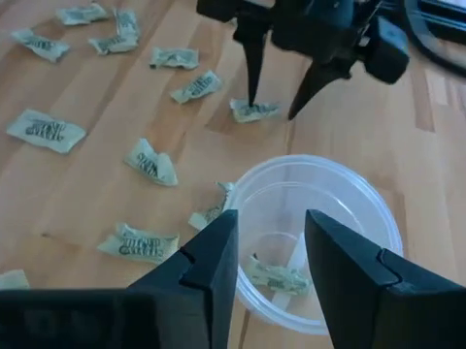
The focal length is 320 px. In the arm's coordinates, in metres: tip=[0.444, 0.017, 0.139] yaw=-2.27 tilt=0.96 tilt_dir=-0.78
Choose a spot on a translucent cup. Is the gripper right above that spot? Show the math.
Translucent cup: at (340, 202)
Going straight down, the gripper lands at: (255, 280)
Error right in the picture ≈ 0.063 m
Error up in the picture ≈ 0.061 m
Picture right, in the arm's axes = (cos(yaw), sin(yaw)) = (cos(-2.27), sin(-2.27)) = (-0.644, -0.765)
Picture up, in the arm's axes = (-sin(yaw), cos(yaw)) = (0.765, -0.644)
Move = error right × picture right + error up × picture up = 0.063 × (-0.644, -0.765) + 0.061 × (0.765, -0.644) = (0.006, -0.087) m
Goal = tip + move = (0.444, 0.017) + (0.006, -0.087) = (0.450, -0.070) m
Distance to move = √(0.006² + (-0.087)²) = 0.087 m
Lined up (within 0.02 m)? 0.087 ≥ 0.02, so no
